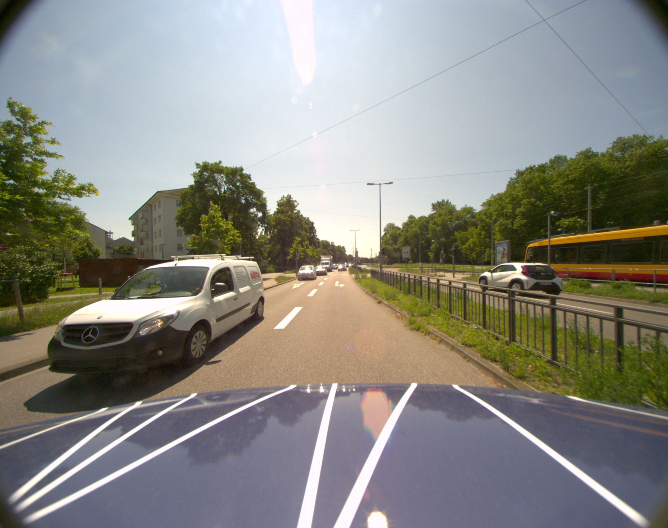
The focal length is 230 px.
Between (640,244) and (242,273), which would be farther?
(640,244)

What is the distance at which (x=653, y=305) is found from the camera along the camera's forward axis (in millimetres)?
8126

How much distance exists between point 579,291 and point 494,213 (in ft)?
208

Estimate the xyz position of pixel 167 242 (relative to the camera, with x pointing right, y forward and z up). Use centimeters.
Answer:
(-2945, 4122, 420)

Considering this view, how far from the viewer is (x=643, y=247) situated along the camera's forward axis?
14.6 meters

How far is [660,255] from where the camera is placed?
12.7m

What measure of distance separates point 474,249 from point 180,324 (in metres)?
79.1

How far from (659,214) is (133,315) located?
64.3 meters

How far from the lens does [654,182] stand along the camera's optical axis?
38755mm

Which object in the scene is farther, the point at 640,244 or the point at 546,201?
the point at 546,201

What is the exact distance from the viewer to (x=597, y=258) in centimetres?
1658

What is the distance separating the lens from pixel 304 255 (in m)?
49.0

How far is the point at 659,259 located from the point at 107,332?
22.6 meters

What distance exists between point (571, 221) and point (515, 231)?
14.6 meters

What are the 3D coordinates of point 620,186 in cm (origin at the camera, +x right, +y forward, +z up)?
(5000, 4117, 1405)

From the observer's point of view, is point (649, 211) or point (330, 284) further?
point (649, 211)

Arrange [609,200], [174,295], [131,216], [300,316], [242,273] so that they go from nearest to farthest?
[174,295] < [242,273] < [300,316] < [609,200] < [131,216]

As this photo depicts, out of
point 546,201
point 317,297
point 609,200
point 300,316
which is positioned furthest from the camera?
point 546,201

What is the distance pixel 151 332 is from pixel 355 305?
7.02m

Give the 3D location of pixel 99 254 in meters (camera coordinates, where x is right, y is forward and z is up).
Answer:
(-29.99, 29.81, 1.51)

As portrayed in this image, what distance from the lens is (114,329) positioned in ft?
10.3

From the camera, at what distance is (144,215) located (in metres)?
45.9

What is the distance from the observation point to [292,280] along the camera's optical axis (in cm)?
2321
